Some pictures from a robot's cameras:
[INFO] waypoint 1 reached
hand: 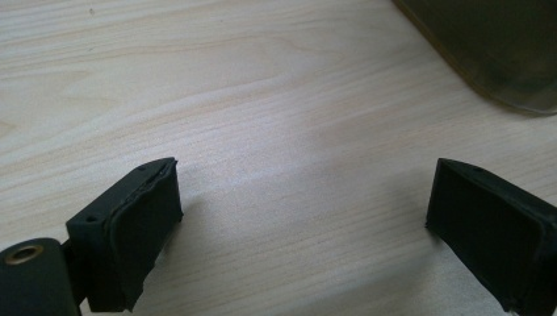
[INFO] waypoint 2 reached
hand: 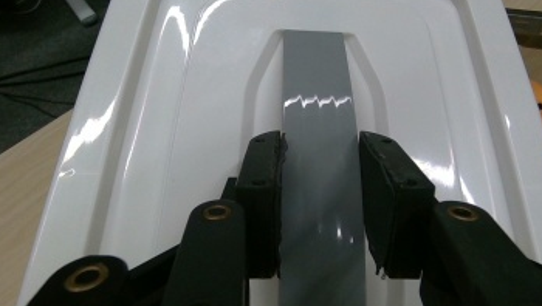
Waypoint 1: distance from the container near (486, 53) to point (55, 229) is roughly 18.9 centimeters
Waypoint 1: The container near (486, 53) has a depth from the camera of 12.7 centimeters.
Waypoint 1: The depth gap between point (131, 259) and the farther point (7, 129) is 5.3 centimeters.
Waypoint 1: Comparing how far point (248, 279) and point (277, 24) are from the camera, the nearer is point (248, 279).
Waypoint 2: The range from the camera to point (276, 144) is 9.3 centimeters.
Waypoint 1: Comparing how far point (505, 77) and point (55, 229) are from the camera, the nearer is point (55, 229).
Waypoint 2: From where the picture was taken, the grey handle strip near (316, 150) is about 9.6 centimeters away.
